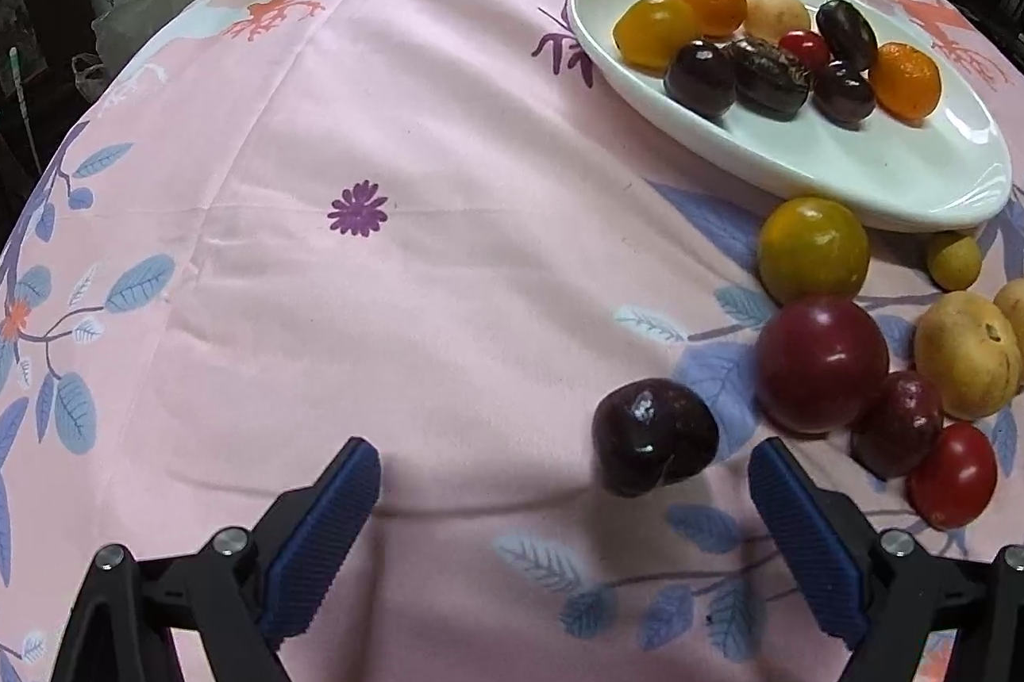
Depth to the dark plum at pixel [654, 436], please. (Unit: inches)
4.4 in

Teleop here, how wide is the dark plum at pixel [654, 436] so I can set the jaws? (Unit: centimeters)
3.1 cm

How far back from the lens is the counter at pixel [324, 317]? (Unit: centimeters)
14.9 cm

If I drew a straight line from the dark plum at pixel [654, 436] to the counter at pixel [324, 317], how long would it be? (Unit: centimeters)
11.1 cm

